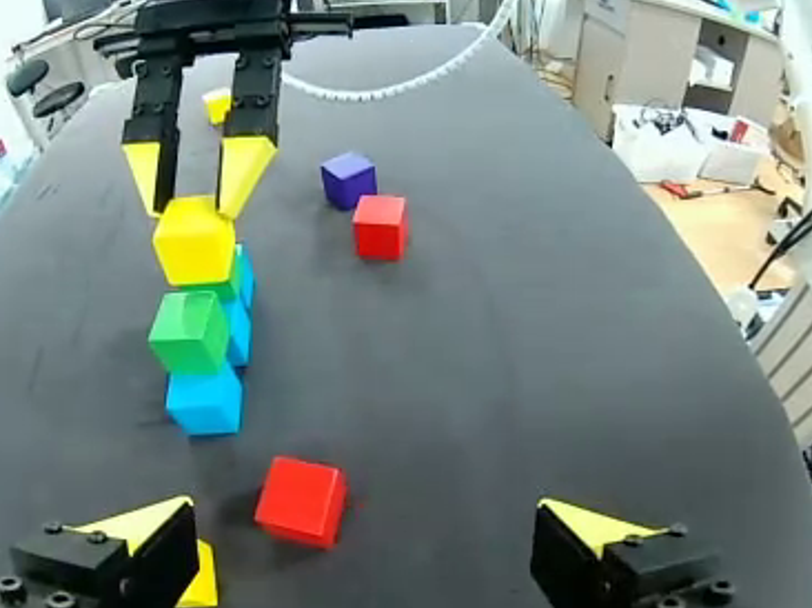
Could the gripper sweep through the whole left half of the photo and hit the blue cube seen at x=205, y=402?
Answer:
yes
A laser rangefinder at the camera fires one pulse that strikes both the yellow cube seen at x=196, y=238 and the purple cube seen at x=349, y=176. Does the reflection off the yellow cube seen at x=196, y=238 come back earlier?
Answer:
yes
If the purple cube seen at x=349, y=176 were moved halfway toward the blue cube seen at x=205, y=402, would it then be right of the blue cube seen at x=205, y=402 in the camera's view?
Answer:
yes
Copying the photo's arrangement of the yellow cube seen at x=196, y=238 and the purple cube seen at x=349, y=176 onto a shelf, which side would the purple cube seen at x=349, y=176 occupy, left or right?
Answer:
right
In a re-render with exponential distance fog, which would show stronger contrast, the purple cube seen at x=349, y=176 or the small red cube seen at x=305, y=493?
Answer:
the small red cube
